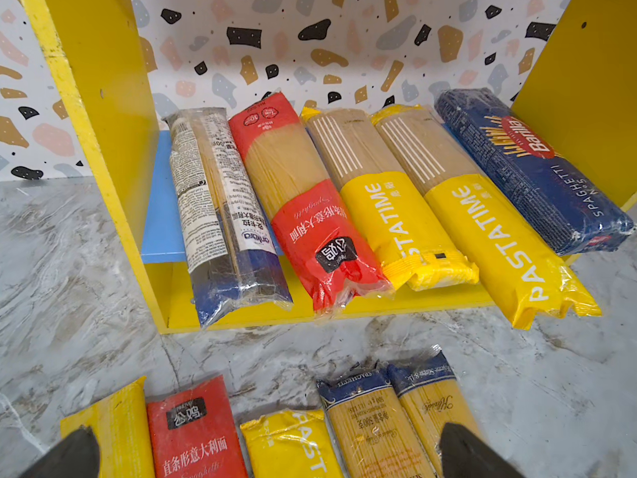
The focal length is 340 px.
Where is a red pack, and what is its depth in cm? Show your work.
Location: (198, 458)
Opposite edges: (155, 468), (239, 447)
Apparent size = sqrt((239 - 155)^2 + (468 - 447)^2) = 87 px
Actual size ≈ 8.0 cm
Depth = focal length * actual size / apparent size = 340 * 8.0 / 87 = 31.3 cm
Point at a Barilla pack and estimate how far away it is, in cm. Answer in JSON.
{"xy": [580, 222], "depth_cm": 31.7}
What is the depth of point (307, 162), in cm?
35.1
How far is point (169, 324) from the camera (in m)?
0.426
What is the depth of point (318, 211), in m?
0.305
